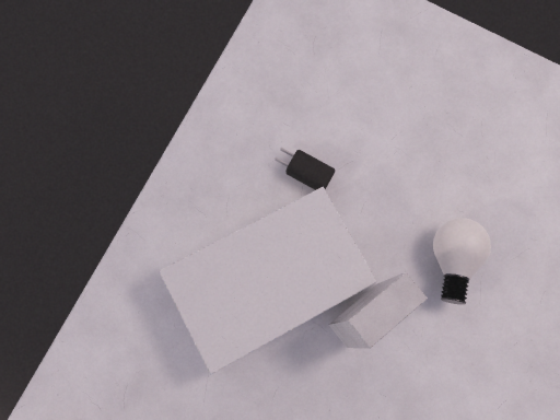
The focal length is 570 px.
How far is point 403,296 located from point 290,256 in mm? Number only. 113
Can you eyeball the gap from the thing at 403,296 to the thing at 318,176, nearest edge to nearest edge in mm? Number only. 112
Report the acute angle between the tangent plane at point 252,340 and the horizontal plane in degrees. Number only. 0
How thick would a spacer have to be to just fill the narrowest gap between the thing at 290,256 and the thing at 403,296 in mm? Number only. 6
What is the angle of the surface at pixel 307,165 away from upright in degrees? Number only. 90
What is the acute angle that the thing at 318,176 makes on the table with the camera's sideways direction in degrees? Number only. 29
